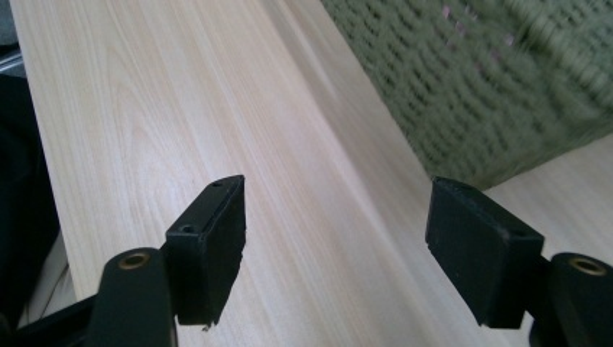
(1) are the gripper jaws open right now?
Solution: Yes, the two black jaws are apart with nothing held between them.
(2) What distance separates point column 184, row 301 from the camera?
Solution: 0.071 metres.
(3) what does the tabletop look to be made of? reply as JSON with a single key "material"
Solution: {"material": "wood or wood-effect laminate"}
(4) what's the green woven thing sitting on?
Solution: on the tabletop
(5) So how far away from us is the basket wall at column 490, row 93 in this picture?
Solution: 0.131 metres.
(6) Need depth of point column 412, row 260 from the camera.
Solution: 0.191 metres.
